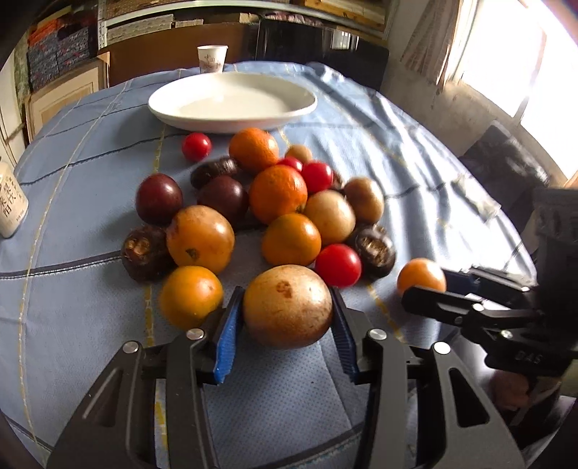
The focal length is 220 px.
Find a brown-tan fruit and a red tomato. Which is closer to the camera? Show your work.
Brown-tan fruit: at (287, 307), depth ≈ 9.4 cm
Red tomato: at (339, 264), depth ≈ 13.6 cm
Depths: 9.4 < 13.6
Answer: brown-tan fruit
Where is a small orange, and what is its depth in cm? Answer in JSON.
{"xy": [190, 296], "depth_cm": 10.4}
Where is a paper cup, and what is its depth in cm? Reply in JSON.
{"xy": [212, 60], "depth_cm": 37.2}
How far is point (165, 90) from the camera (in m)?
0.27
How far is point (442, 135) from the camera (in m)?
1.11
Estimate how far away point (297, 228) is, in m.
0.14
